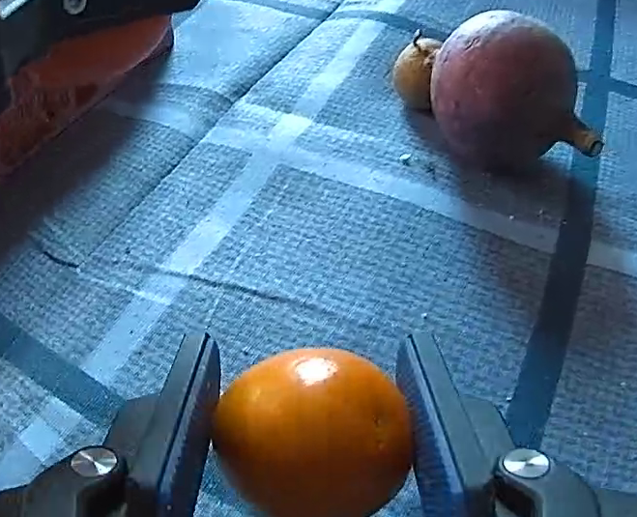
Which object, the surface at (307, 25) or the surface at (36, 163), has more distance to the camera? the surface at (307, 25)
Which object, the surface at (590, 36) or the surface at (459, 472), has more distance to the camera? the surface at (590, 36)
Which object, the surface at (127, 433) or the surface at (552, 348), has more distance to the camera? the surface at (552, 348)
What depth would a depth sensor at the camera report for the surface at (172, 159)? 20.5 cm
